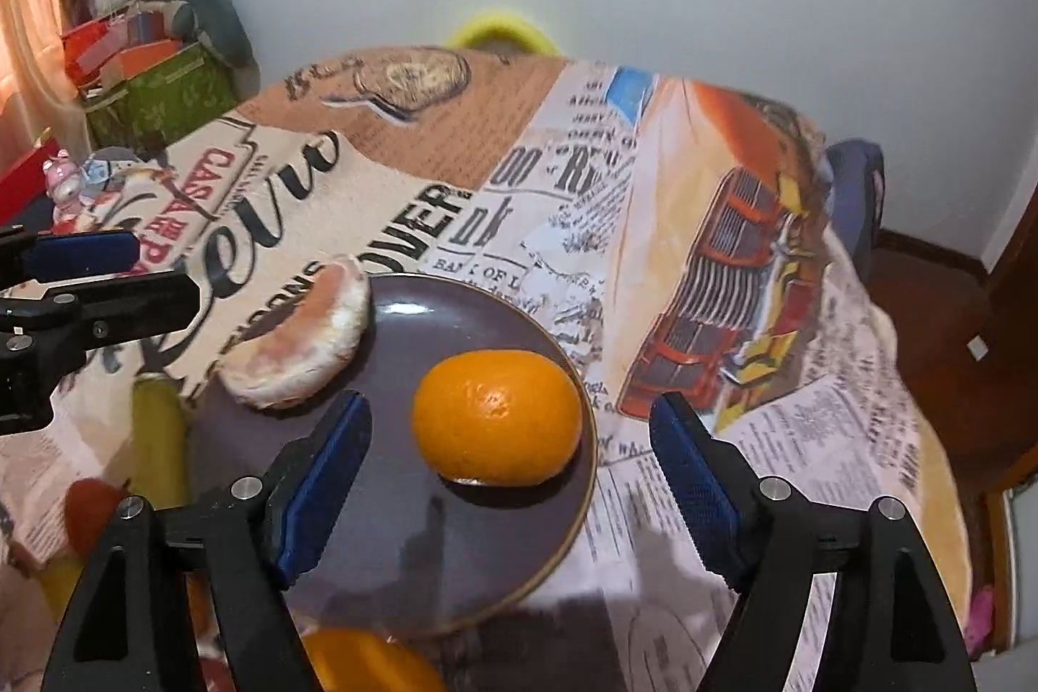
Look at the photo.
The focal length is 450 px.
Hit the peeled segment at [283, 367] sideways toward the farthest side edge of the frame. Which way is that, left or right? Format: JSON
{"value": "right"}
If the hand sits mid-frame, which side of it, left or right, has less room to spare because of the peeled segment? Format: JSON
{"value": "left"}
